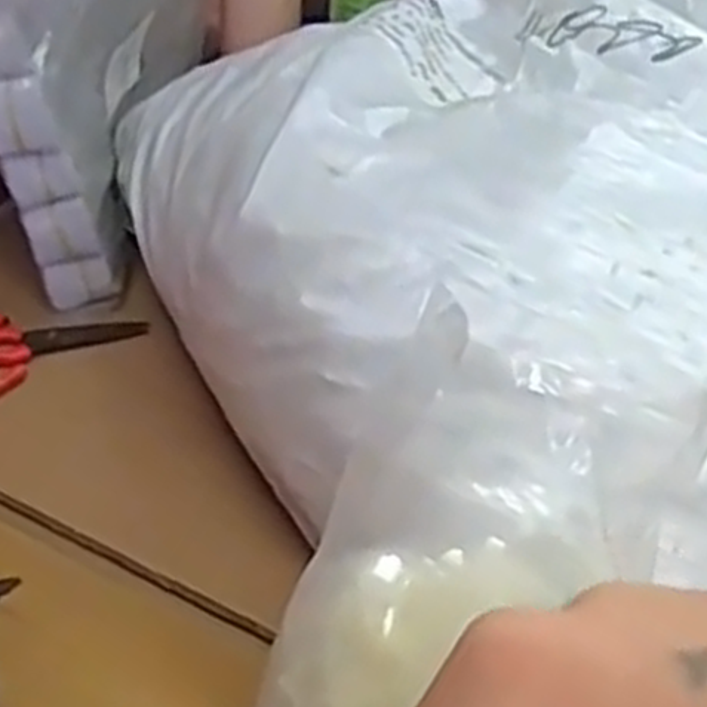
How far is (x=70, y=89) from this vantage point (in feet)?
2.180

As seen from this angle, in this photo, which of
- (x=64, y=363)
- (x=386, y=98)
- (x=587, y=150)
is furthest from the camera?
(x=64, y=363)

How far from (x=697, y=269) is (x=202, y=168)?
0.840 feet

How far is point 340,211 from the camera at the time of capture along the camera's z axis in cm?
52.0

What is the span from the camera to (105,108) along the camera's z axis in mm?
766

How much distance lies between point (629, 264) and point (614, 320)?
0.030 meters

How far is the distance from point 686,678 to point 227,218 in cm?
45.8

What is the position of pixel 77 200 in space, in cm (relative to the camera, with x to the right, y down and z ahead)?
(-16.4, -9.1, 67.9)

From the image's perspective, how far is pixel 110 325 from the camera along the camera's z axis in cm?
70.0

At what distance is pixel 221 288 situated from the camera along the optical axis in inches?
21.94

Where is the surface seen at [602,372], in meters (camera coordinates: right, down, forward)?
(0.096, 0.007, 0.463)

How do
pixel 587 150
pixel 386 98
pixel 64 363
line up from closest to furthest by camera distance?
pixel 587 150, pixel 386 98, pixel 64 363

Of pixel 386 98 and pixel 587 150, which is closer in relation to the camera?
pixel 587 150

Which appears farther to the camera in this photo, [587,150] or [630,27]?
[630,27]

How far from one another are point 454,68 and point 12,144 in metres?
0.259

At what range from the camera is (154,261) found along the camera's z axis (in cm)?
65.3

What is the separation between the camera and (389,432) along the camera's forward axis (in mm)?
444

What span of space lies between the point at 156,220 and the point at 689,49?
0.303 m

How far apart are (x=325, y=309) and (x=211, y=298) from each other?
0.085m

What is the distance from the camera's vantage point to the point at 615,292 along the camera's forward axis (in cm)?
48.5

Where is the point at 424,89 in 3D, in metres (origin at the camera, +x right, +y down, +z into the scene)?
(0.039, -0.147, 0.654)

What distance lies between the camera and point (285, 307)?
512 millimetres

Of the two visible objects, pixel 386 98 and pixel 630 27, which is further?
pixel 630 27
